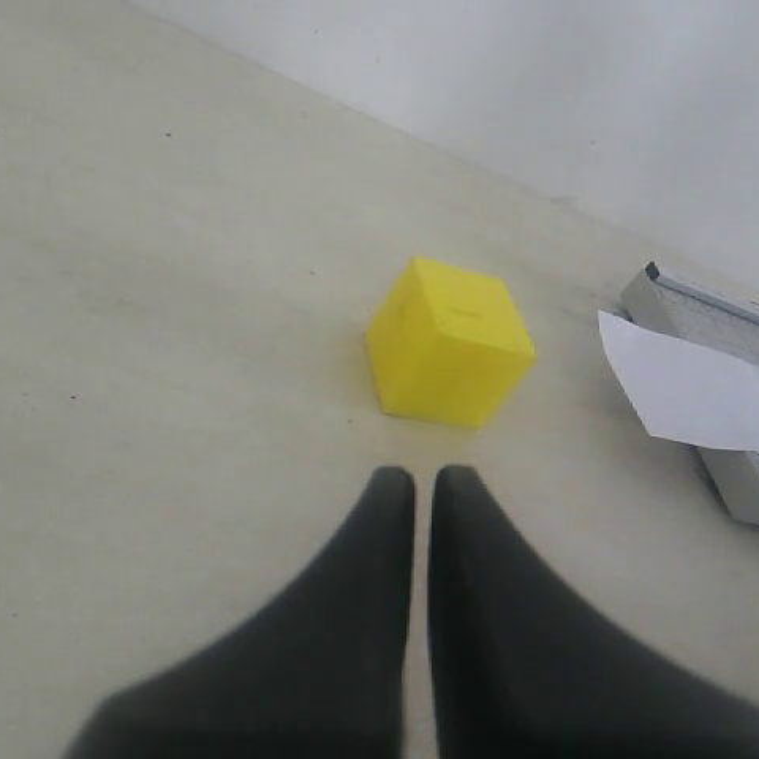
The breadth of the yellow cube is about 4 inches.
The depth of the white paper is 21 inches.
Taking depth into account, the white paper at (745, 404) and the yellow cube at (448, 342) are 11 inches apart.
